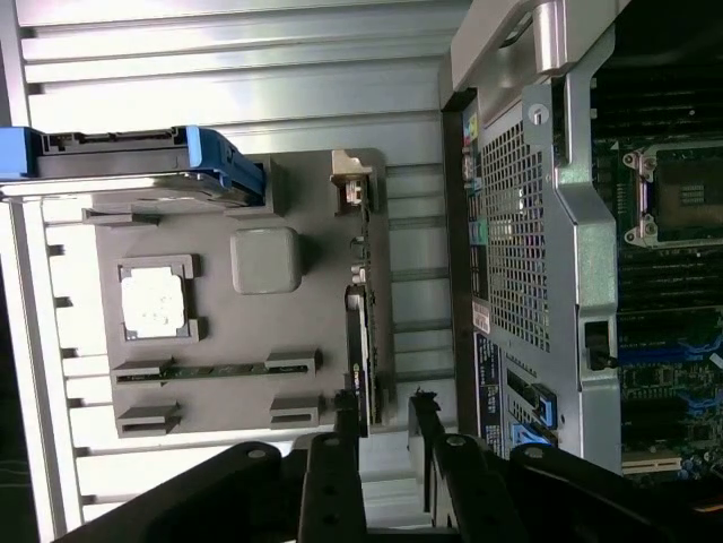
**Need the farther of the point at 105,498 and the point at 585,468 from the camera.**
The point at 105,498

**How much more distant than the point at 486,111 is the point at 46,472 (mm)? Don't use digits.**
Seventy-six millimetres

**Work out how far the point at 524,17 is from the camera's viewpoint. Measure in mm. Don't use digits.**
One hundred eighty-four millimetres

**Let me check the distance from the point at 524,17 to the point at 105,498. Measure in mm. Don't use digits.**
Four hundred thirty-two millimetres

**Which of the point at 363,270 or the point at 162,183 is the shorter distance from the camera?**
The point at 162,183

**Estimate how far the point at 162,183 lies from the point at 486,111 in the physical scene. Measure in mm. Don't use digits.**
One hundred ninety-two millimetres

**So how far is the point at 363,270 from the point at 585,468 (mm)? Don't use digits.**
One hundred seventy-five millimetres

